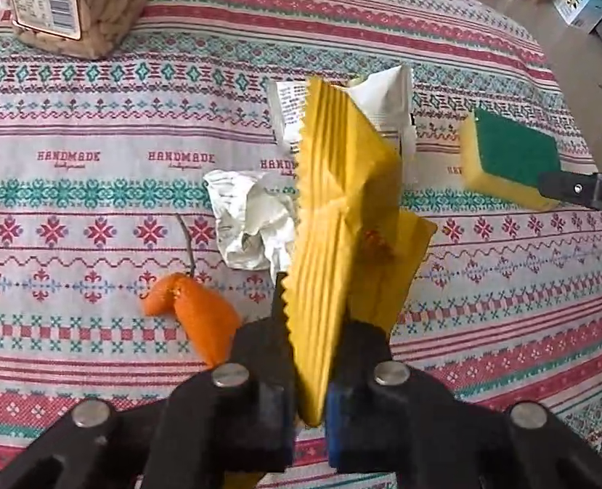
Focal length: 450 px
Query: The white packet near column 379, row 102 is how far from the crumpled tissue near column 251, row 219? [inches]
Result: 5 inches
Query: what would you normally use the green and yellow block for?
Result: scrubbing dishes or surfaces
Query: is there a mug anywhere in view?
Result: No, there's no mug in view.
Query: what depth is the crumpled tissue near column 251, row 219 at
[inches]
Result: 8 inches
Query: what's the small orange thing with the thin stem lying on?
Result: It's lying on the patterned cloth.
